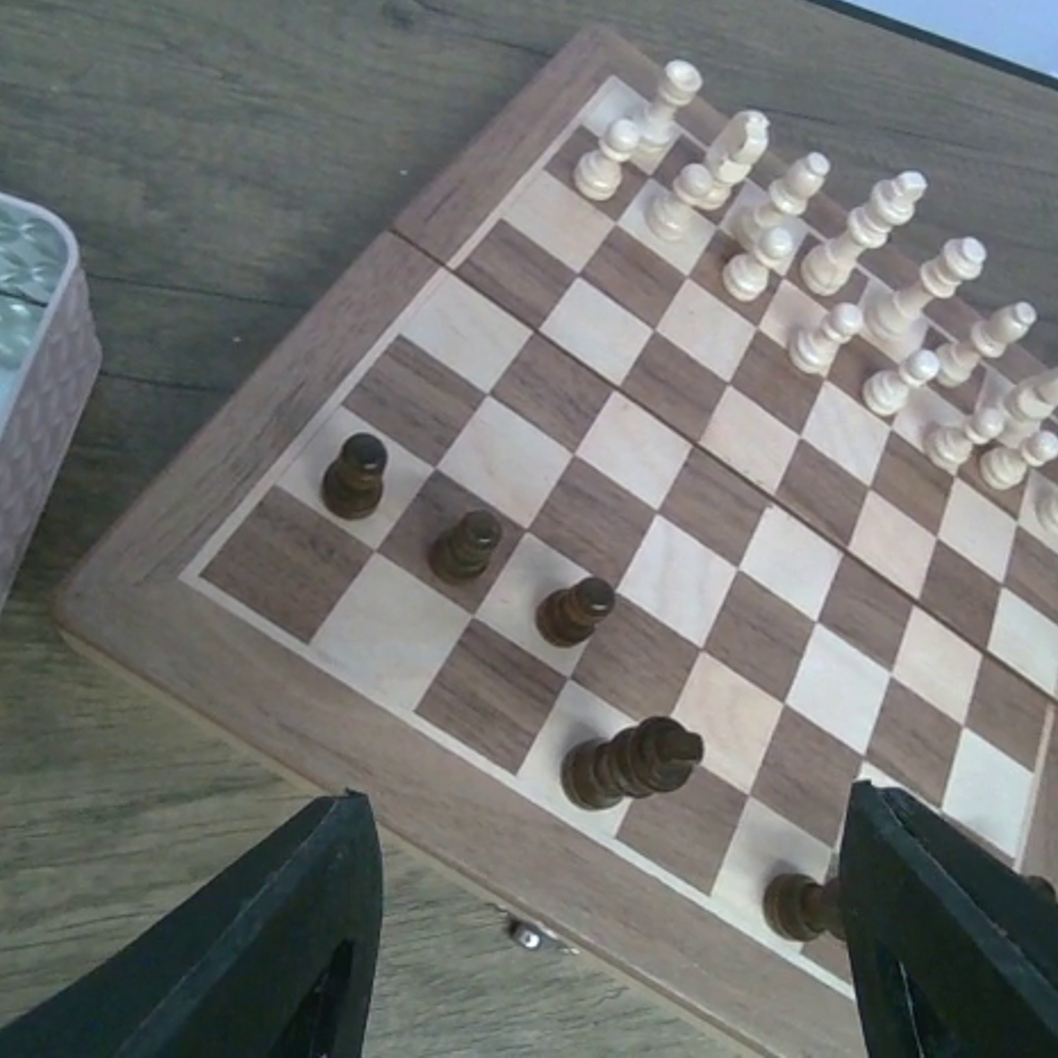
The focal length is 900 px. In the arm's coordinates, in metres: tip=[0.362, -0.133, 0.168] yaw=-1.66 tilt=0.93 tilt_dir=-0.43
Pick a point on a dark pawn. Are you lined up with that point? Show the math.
Dark pawn: at (651, 756)
Spot straight below the gripper: (388, 887)
Error right in the image ≈ 0.045 m
Error up in the image ≈ 0.024 m
Image right, in the arm's axes = (cos(yaw), sin(yaw)) = (cos(-1.66), sin(-1.66)) = (-0.089, -0.996)
Image up, in the arm's axes = (-sin(yaw), cos(yaw)) = (0.996, -0.089)
Move = error right × image right + error up × image up = 0.045 × (-0.089, -0.996) + 0.024 × (0.996, -0.089) = (0.020, -0.047) m
New position = tip + move = (0.362, -0.133) + (0.020, -0.047) = (0.382, -0.180) m
Length of the move = √(0.020² + (-0.047)²) = 0.051 m
Lined up (within 0.02 m)? 0.051 ≥ 0.02, so no
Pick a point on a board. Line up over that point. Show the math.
Board: at (842, 608)
Spot straight below the gripper: (388, 887)
Error right in the image ≈ 0.136 m
Error up in the image ≈ 0.082 m
Image right, in the arm's axes = (cos(yaw), sin(yaw)) = (cos(-1.66), sin(-1.66)) = (-0.089, -0.996)
Image up, in the arm's axes = (-sin(yaw), cos(yaw)) = (0.996, -0.089)
Move = error right × image right + error up × image up = 0.136 × (-0.089, -0.996) + 0.082 × (0.996, -0.089) = (0.070, -0.143) m
New position = tip + move = (0.362, -0.133) + (0.070, -0.143) = (0.432, -0.276) m
Length of the move = √(0.070² + (-0.143)²) = 0.159 m
Lined up already (within 0.02 m)? 0.159 ≥ 0.02, so no
